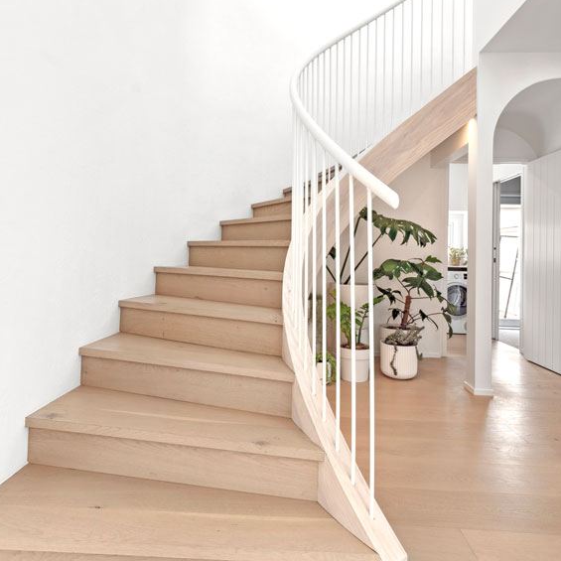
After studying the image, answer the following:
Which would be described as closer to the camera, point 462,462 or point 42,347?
point 42,347

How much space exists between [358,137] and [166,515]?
3.35 m

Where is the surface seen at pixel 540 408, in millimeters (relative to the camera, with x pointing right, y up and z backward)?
(1625, -801, -2596)

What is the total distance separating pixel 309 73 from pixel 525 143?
211cm

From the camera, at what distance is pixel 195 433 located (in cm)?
134

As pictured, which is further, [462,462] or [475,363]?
[475,363]

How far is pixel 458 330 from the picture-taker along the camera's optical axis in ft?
17.9

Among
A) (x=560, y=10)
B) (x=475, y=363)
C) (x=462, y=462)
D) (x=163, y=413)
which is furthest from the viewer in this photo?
(x=475, y=363)

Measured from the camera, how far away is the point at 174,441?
133 centimetres

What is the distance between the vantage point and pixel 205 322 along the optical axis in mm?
1925

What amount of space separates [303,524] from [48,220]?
1.36 metres

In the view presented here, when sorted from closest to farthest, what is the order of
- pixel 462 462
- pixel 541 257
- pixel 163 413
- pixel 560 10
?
pixel 163 413 < pixel 462 462 < pixel 560 10 < pixel 541 257

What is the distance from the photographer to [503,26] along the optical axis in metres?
2.51

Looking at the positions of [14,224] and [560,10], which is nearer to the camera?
[14,224]

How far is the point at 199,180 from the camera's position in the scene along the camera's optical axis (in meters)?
2.99

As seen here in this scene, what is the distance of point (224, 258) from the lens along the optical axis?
2.67m

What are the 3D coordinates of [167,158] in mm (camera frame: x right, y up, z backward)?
(-710, 765, -2591)

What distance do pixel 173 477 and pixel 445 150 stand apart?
135 inches

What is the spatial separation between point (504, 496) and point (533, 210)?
2.99 metres

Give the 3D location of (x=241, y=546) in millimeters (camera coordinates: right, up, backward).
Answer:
(-99, -678, -1041)

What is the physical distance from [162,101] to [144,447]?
2.02 meters

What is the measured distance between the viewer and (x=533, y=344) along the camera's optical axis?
149 inches

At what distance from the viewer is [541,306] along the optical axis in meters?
3.63
